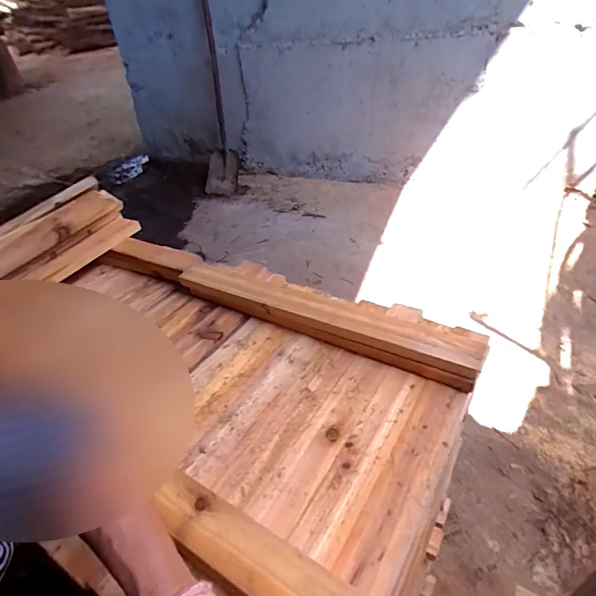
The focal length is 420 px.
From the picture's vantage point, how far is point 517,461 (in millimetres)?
1441

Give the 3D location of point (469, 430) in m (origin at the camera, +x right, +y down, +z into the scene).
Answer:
(0.632, 0.486, 1.530)

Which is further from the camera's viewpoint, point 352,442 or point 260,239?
point 260,239

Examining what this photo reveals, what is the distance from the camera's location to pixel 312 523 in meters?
0.424

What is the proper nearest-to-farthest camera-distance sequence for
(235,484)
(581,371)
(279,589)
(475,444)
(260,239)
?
1. (279,589)
2. (235,484)
3. (475,444)
4. (581,371)
5. (260,239)

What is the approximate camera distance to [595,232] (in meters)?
2.313

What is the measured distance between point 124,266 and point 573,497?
1501 millimetres

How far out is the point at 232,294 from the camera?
689 mm

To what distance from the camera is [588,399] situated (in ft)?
5.235

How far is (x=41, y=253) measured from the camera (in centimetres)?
83.3

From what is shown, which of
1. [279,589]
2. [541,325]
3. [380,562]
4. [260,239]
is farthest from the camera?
[260,239]

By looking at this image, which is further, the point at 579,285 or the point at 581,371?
the point at 579,285

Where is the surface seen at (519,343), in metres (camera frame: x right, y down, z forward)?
(0.983, 0.200, 1.844)

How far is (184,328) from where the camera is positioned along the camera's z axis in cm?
68.2

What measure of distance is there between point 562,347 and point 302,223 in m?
1.669

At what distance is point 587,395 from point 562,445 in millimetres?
278

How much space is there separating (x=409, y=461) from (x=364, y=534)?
0.314 feet

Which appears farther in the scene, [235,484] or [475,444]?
[475,444]

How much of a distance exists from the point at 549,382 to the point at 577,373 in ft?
0.420

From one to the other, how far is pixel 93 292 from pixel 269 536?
0.629m

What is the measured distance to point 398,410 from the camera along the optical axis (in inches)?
20.46

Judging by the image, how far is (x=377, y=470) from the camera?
46.2 cm

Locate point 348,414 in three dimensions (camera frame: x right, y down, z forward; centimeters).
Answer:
(6.3, 14.7, 52.2)
